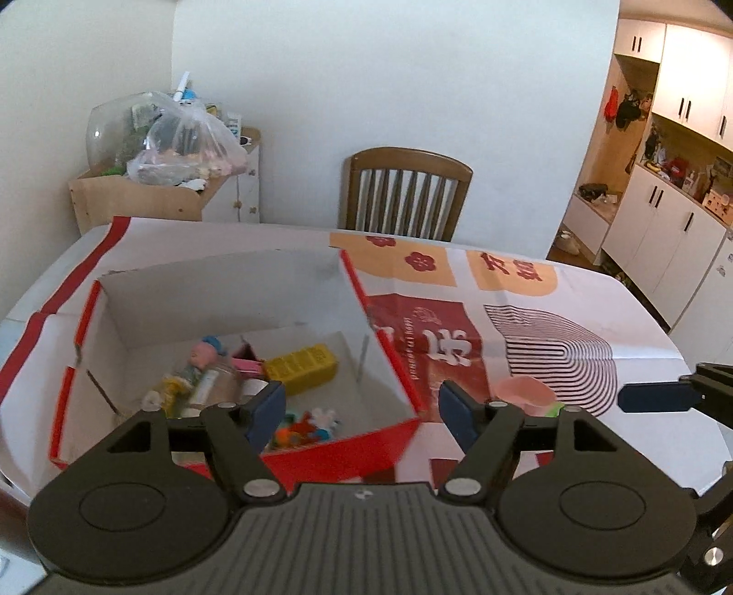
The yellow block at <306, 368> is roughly 4.0 centimetres across.
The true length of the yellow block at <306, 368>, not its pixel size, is 6.8 centimetres.
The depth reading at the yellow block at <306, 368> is 33.3 centimetres.
